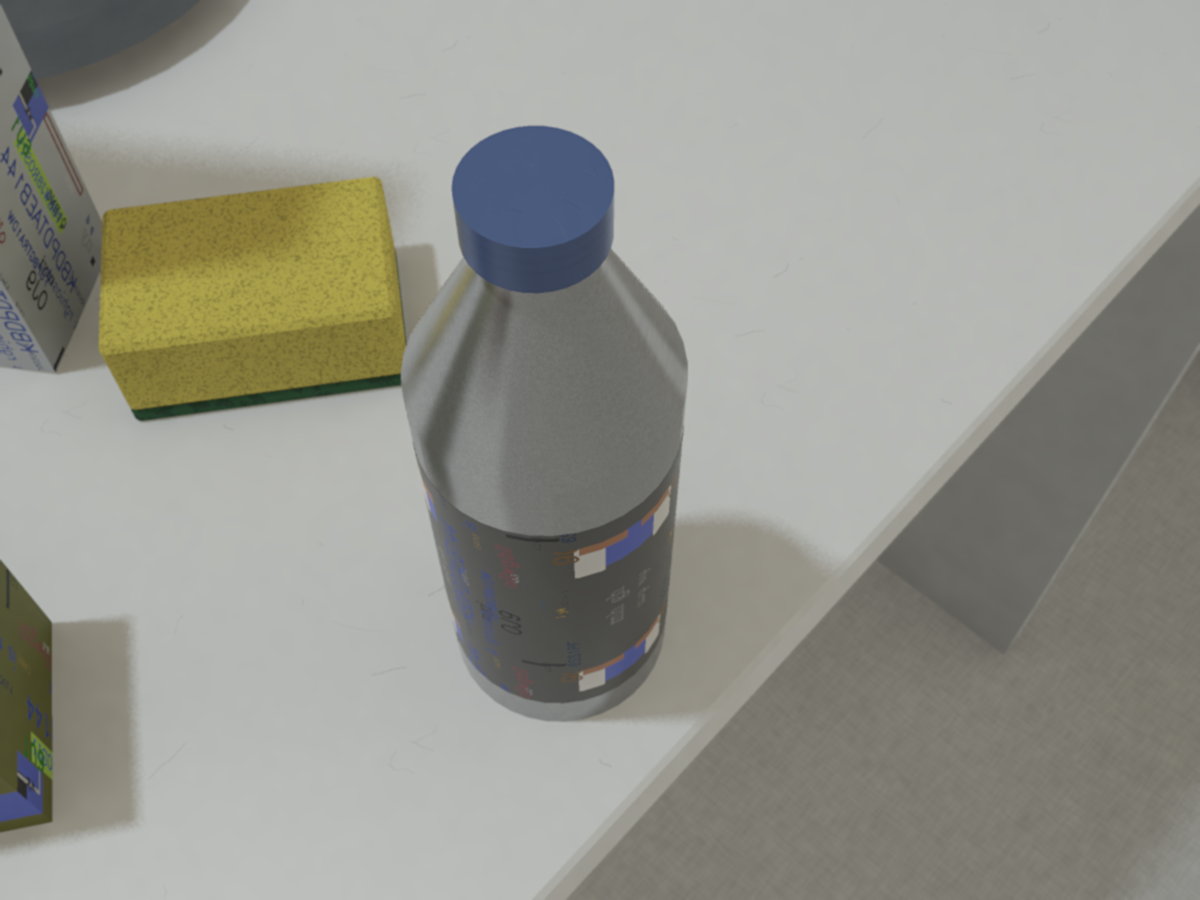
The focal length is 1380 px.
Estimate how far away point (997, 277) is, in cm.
48.6
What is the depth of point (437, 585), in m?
0.42
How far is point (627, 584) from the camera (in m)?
0.34
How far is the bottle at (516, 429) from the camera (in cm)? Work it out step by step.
True size ≈ 6.0 cm
Edge pixels: (415, 451), (686, 393)
Size in pixels = √((686 - 415)² + (451 - 393)²) = 277 px
Distance from the camera = focal length · true size / size in pixels = 1380 · 6.0 / 277 = 29.9 cm
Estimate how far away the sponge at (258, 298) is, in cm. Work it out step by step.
True size ≈ 9.3 cm
Edge pixels: (100, 318), (399, 281)
Size in pixels = √((399 - 100)² + (318 - 281)²) = 301 px
Distance from the camera = focal length · true size / size in pixels = 1380 · 9.3 / 301 = 42.6 cm
